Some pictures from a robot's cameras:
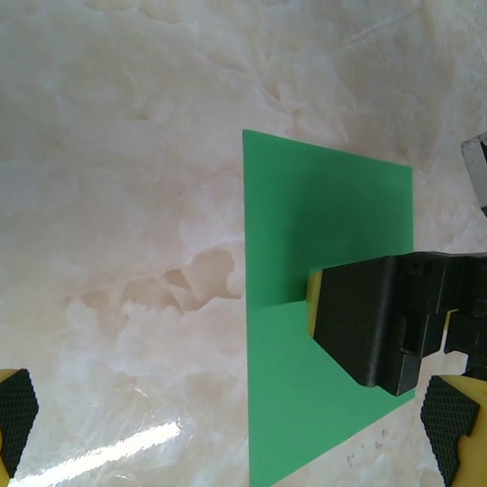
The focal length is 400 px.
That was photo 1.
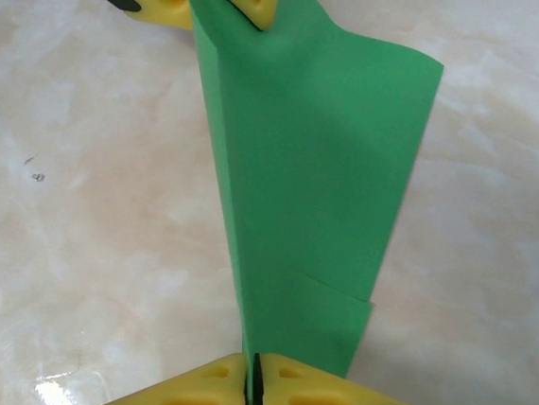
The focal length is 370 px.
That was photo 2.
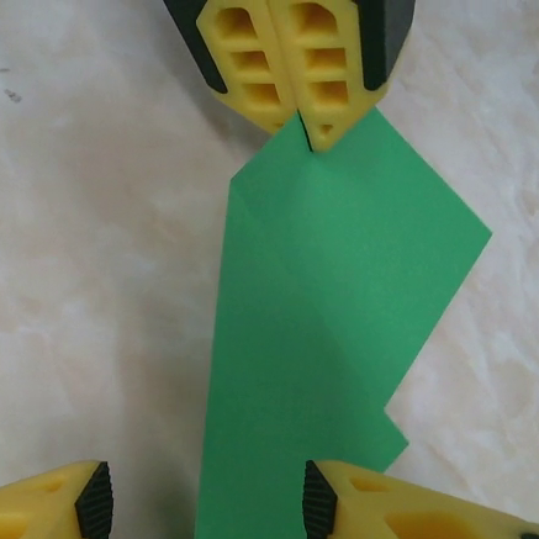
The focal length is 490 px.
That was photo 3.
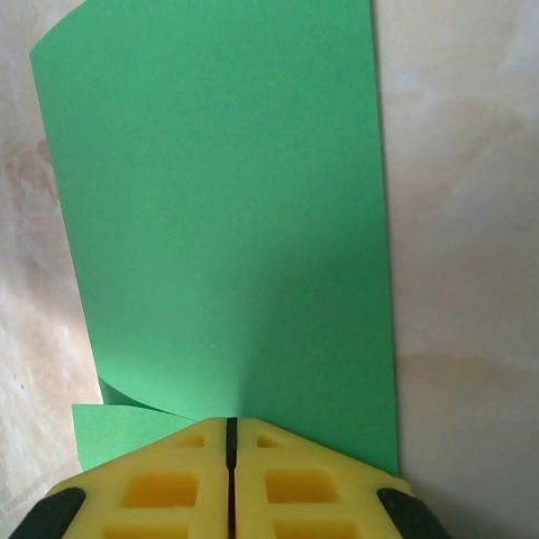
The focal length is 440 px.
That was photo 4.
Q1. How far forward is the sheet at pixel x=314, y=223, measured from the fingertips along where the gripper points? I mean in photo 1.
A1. 15.3 centimetres

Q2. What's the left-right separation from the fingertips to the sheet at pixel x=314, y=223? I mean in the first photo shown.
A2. 5.1 centimetres to the right

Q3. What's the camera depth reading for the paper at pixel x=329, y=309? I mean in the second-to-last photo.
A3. 15.5 centimetres

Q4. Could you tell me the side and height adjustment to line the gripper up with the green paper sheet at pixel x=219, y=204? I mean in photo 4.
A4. 0.3 centimetres to the left, 4.7 centimetres up

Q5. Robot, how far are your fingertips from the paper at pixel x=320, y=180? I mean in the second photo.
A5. 6.6 centimetres

